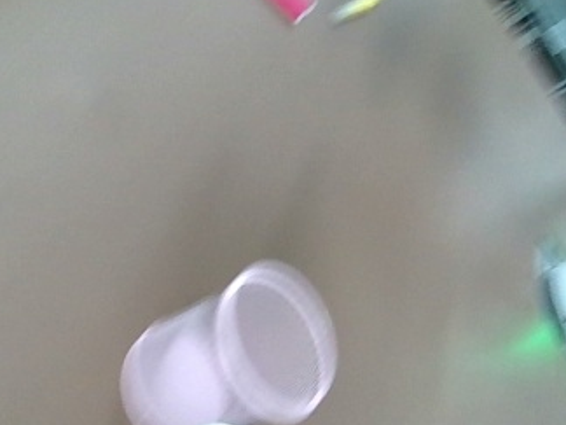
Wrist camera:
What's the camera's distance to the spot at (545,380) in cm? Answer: ~91.5 cm
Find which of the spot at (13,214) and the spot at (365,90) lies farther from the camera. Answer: the spot at (365,90)
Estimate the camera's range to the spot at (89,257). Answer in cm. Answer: ~44.1 cm
